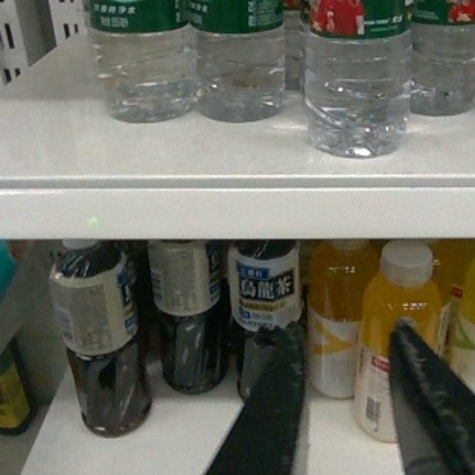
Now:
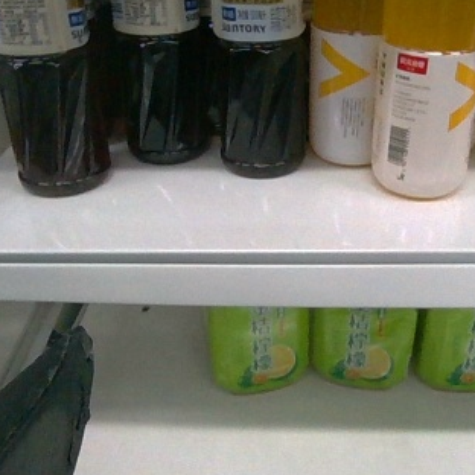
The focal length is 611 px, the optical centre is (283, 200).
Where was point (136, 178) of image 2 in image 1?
[172, 411]
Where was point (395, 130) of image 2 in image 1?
[370, 400]
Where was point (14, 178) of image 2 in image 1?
[78, 415]
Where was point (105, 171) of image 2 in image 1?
[149, 407]
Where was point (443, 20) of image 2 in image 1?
hidden
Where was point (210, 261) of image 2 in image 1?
out of view
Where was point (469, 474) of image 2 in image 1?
out of view
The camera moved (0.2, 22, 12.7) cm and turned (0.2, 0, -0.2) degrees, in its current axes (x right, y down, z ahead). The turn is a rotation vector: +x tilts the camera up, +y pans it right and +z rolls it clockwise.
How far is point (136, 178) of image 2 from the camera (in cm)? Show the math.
Match in image 1: (172, 411)
Lens distortion: small
With the camera's turn undone = (172, 411) rotated by (-0.2, 0, 0.2) degrees = (171, 413)
Shift in y = 413 - 178 = 235 px
Pixels from centre = 413 - 200 = 213 px
Depth = (focal length * move down - pixels from centre * move ahead) / shift = (611 * 22 - 213 * 12.7) / 235 = (13442 - 2705.1) / 235 = 10736.9 / 235 = 45.7 cm
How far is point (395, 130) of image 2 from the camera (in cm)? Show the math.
Match in image 1: (370, 400)
Lens distortion: small
With the camera's turn undone = (370, 400) rotated by (-0.2, 0, 0.2) degrees = (369, 403)
Shift in y = 403 - 130 = 273 px
Pixels from centre = 403 - 200 = 203 px
Depth = (focal length * move down - pixels from centre * move ahead) / shift = (611 * 22 - 203 * 12.7) / 273 = (13442 - 2578.1) / 273 = 10863.9 / 273 = 39.8 cm
